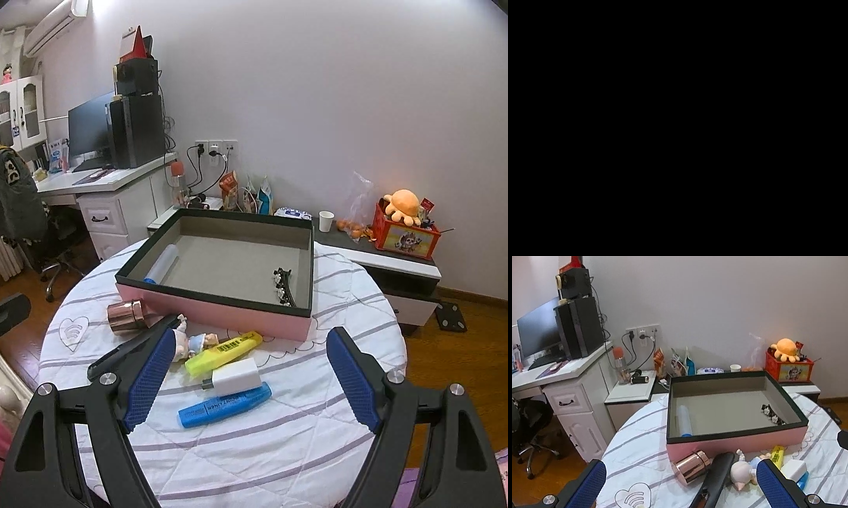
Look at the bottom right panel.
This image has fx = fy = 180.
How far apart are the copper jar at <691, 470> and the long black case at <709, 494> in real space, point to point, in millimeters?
~50 millimeters
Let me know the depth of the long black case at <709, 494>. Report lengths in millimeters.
~239 millimeters
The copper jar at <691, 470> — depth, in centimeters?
~27.3 centimeters
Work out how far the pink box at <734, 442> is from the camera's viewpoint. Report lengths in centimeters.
~30.8 centimeters
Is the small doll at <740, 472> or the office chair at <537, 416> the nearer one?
The small doll
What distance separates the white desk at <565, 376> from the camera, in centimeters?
~80.1 centimeters
